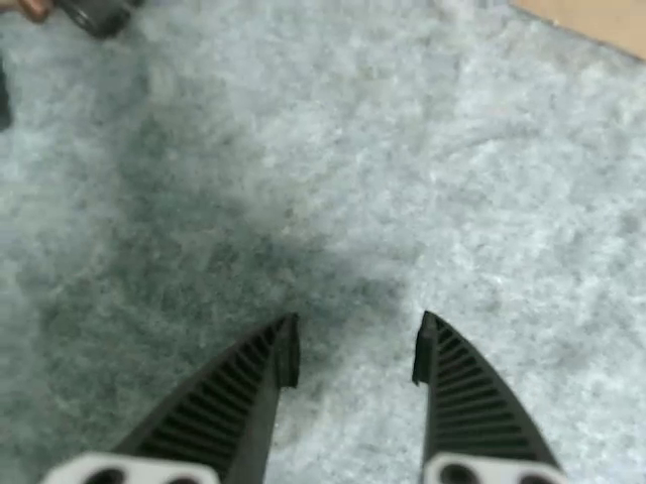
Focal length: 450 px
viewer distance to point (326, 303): 13 cm
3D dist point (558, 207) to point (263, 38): 10 cm
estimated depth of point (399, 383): 13 cm
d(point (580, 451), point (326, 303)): 8 cm
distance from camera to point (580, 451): 13 cm
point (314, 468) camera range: 13 cm
